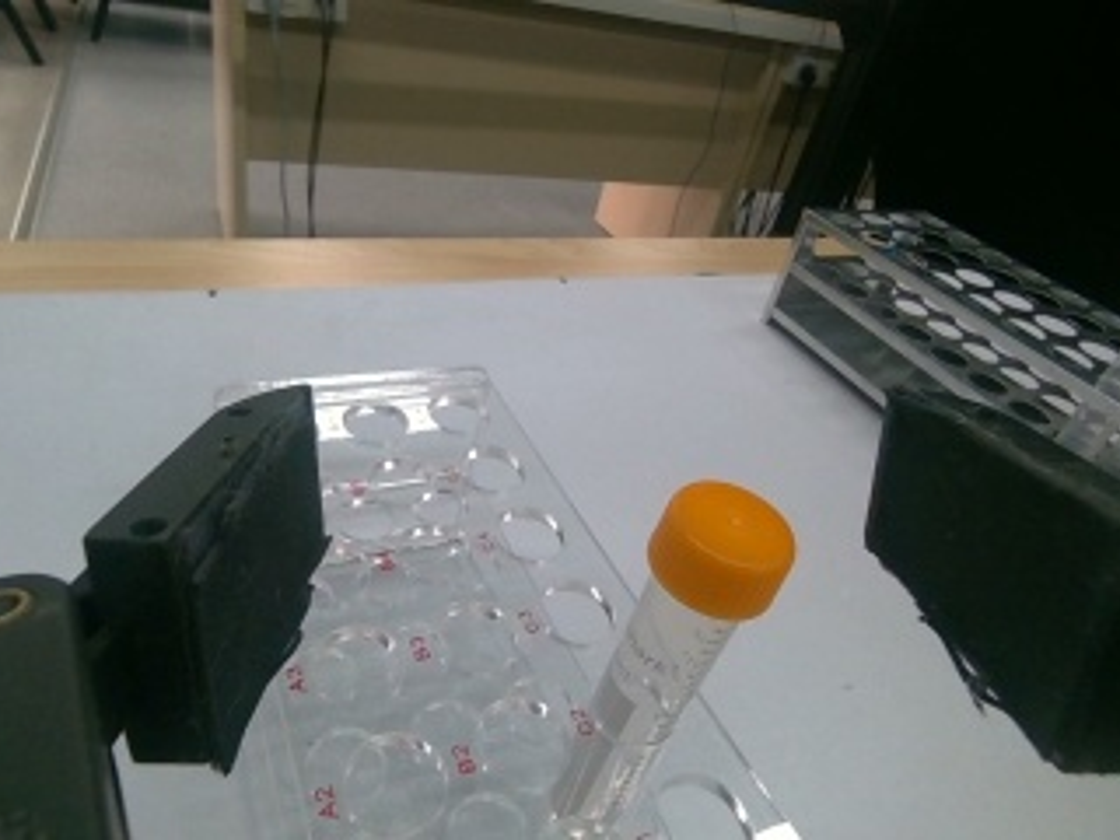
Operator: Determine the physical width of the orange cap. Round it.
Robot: 2 cm
